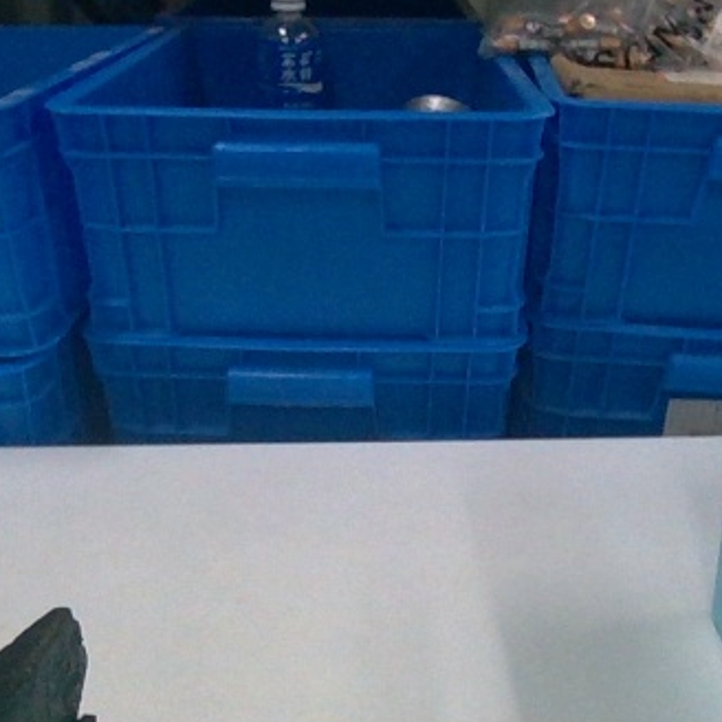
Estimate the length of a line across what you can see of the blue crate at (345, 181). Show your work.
Real size ≈ 29.0 cm
Edge pixels: (75, 181), (531, 181)
Size in the image = 531 - 75 = 456 px
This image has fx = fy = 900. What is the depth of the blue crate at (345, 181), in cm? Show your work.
Depth = focal length * real size / size in the image = 900 * 29.0 / 456 = 57.2 cm
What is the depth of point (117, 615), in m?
0.46
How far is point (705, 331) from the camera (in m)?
0.65
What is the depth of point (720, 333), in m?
0.65
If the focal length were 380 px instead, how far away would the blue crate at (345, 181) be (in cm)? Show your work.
Depth = focal length * real size / size in the image = 380 * 29.0 / 456 = 24.2 cm
